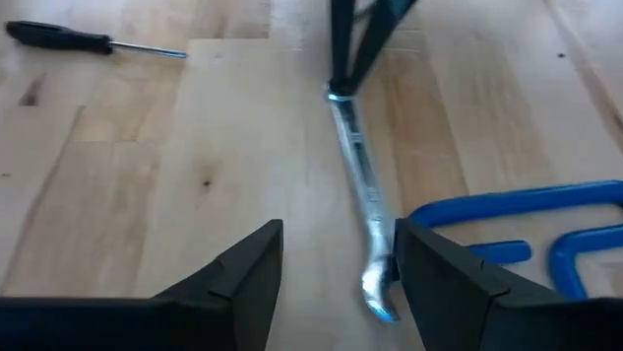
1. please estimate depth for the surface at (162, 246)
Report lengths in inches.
4.8 inches
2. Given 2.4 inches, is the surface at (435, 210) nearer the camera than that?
No
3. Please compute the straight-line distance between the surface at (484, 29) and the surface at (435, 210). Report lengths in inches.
4.9 inches
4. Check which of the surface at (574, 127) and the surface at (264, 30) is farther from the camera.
The surface at (264, 30)
